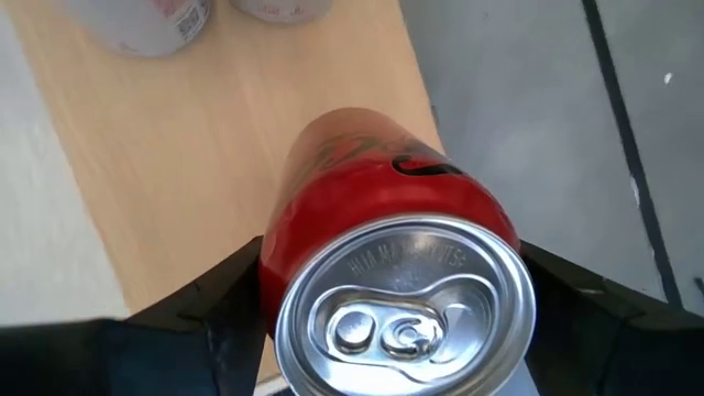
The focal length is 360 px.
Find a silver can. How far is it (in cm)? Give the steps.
Pixel: (407, 320)
Edge pixels: (282, 305), (535, 305)
Size in the image = 535 - 282 = 253 px
Physical size ≈ 5.1 cm
Distance = focal length · physical size / size in the image = 360 · 5.1 / 253 = 7.3 cm
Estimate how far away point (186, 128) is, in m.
0.191
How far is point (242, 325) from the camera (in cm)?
7.6
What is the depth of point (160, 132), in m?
0.188
